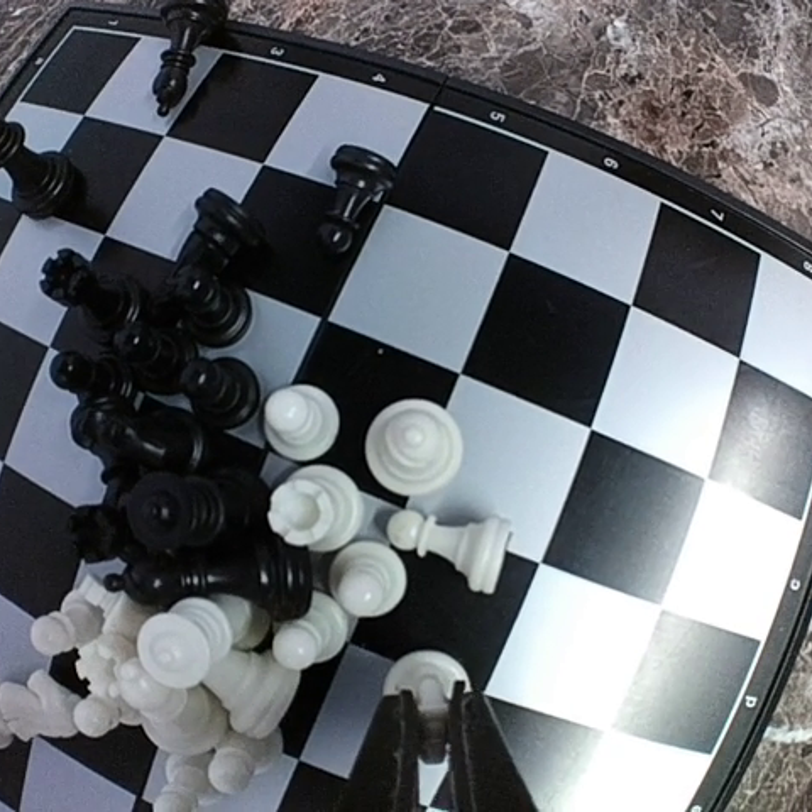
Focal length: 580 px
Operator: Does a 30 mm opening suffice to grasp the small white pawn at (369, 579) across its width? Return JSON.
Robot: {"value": true}
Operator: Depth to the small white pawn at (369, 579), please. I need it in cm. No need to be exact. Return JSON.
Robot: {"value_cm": 11}
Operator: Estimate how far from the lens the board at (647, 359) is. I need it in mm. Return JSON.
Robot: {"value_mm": 128}
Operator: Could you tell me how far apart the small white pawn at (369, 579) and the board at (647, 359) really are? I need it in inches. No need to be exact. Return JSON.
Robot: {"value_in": 3}
